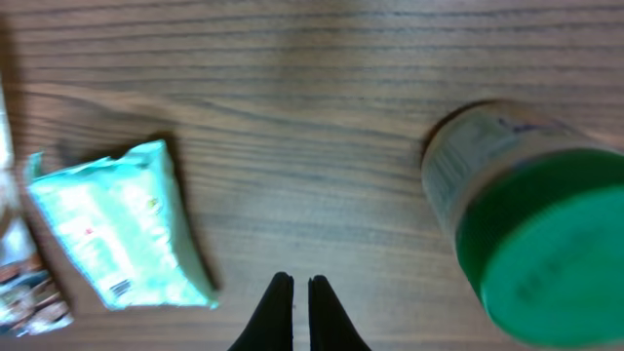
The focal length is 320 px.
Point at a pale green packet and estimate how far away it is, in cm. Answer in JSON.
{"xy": [109, 203], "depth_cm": 16.1}
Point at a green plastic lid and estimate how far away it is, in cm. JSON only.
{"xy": [540, 232], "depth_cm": 9.2}
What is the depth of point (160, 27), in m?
0.147
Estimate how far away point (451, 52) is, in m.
0.145
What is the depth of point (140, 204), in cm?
16.1
